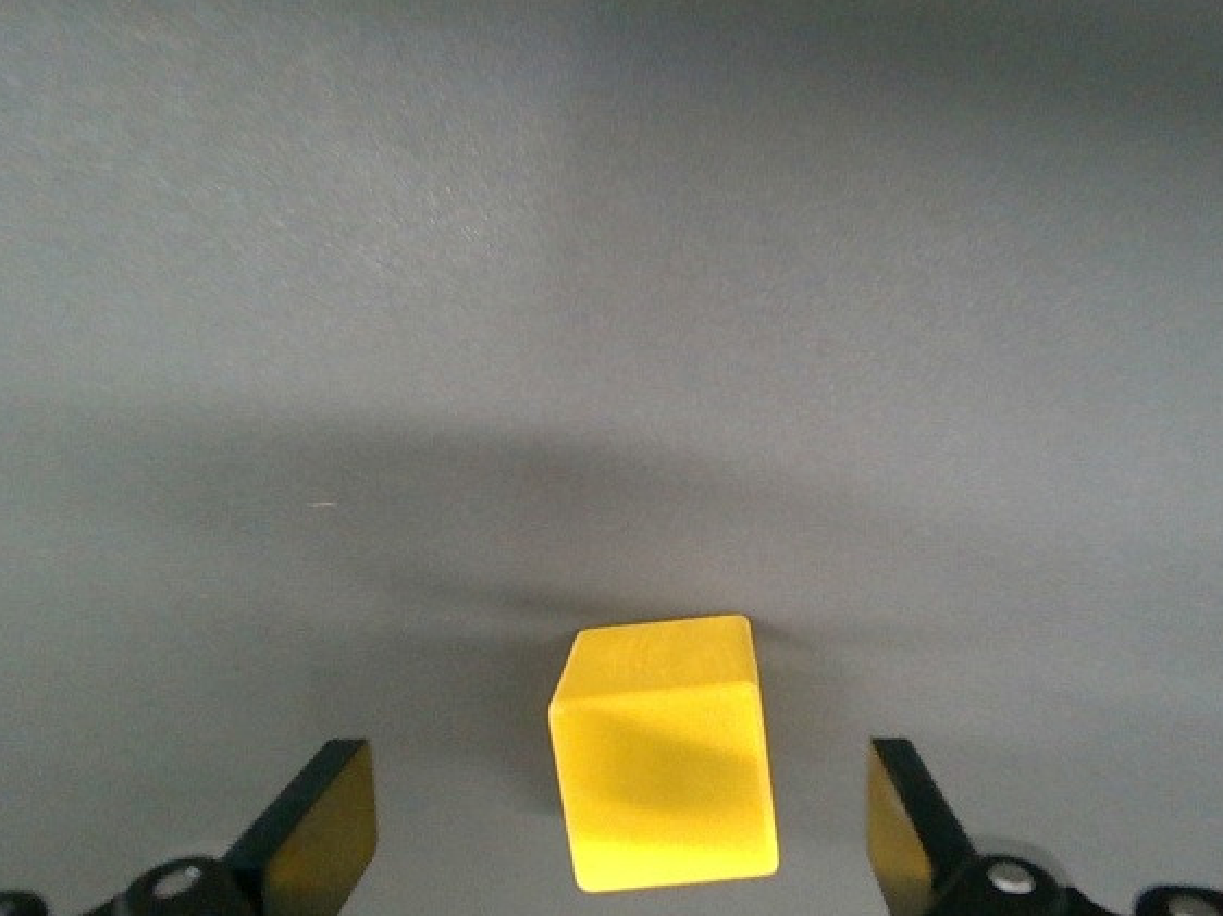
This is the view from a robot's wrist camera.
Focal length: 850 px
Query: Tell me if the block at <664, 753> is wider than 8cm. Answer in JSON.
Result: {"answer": false}
